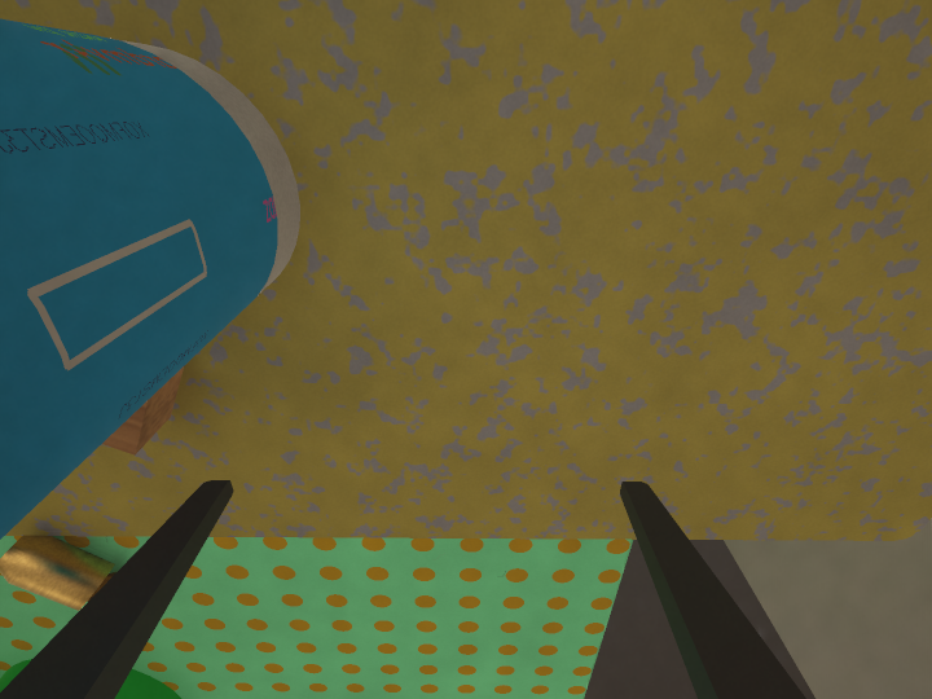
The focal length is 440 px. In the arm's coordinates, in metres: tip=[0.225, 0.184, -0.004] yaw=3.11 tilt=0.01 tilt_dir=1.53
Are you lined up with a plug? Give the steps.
Plug: pixel (55, 570)
Spot straight below the gripper: (432, 428)
Error right in the image ≈ -0.136 m
Error up in the image ≈ -0.054 m
Image right, in the arm's axes = (cos(yaw), sin(yaw)) = (cos(3.11), sin(3.11)) = (-1.000, 0.032)
Image up, in the arm's axes = (-sin(yaw), cos(yaw)) = (-0.032, -1.000)
Move = error right × image right + error up × image up = -0.136 × (-1.000, 0.032) + (-0.054) × (-0.032, -1.000) = (0.138, 0.050) m
Target = tip + move = (0.225, 0.184) + (0.138, 0.050) = (0.363, 0.234) m
Length of the move = √(0.138² + 0.050²) = 0.147 m
Lined up (within 0.02 m)? 0.147 ≥ 0.02, so no
